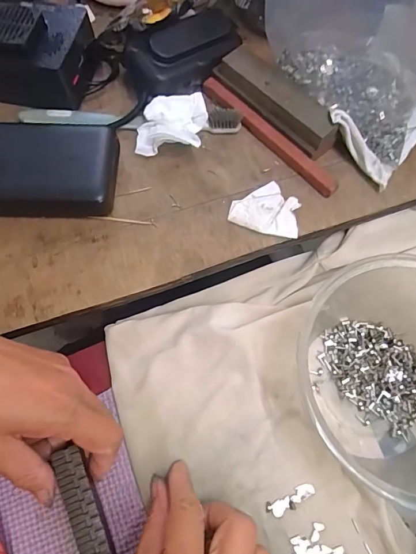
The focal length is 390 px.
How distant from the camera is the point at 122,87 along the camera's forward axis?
0.349m

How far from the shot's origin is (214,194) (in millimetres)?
312

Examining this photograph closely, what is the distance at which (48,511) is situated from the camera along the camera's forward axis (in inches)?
10.12

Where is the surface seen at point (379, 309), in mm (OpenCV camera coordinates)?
(136, 26, 308)

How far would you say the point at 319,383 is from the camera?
29.2 cm

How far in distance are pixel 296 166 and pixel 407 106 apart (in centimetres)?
9.9

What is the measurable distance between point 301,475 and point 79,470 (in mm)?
146

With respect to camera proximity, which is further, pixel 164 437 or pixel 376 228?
pixel 376 228

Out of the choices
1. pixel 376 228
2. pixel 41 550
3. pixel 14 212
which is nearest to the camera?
pixel 41 550

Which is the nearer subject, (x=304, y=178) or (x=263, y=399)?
(x=263, y=399)

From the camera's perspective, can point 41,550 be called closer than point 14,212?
Yes

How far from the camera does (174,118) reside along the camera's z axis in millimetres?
311

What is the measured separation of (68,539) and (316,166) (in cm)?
32.1

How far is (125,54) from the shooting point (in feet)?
1.039

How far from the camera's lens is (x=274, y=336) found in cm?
28.4

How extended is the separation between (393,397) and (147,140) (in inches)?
10.74

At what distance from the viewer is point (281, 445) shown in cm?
26.9

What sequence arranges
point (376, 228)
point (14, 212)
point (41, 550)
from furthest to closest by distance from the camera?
1. point (376, 228)
2. point (14, 212)
3. point (41, 550)

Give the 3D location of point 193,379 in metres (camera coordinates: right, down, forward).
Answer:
(-0.010, 0.074, 0.280)

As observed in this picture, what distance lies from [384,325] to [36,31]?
1.166ft

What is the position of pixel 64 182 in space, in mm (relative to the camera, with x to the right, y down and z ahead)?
(-106, -69, 286)

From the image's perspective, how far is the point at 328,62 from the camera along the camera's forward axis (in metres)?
0.332

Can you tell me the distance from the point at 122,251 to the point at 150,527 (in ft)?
0.596
